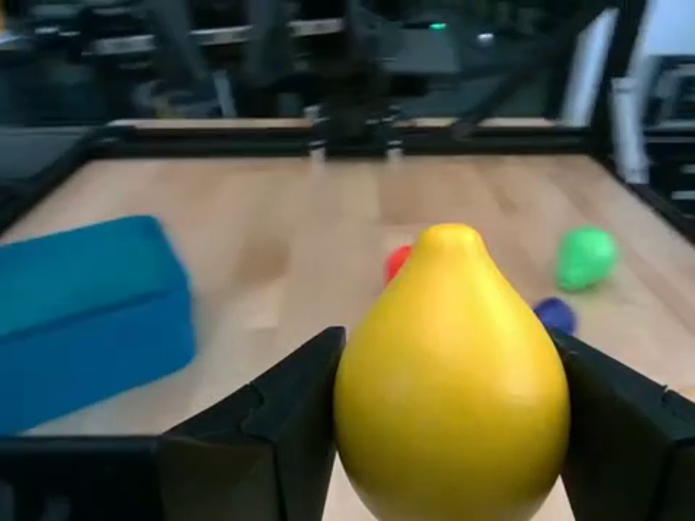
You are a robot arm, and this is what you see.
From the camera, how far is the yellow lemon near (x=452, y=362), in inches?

roughly 2.7 inches

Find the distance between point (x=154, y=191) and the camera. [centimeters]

roughly 58.1 centimeters

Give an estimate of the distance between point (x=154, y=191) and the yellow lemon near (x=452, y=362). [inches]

roughly 22.6 inches

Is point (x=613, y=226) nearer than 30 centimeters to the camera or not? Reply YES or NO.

NO

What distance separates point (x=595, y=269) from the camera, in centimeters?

roughly 38.1 centimeters

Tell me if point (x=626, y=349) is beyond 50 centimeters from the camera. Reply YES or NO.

NO

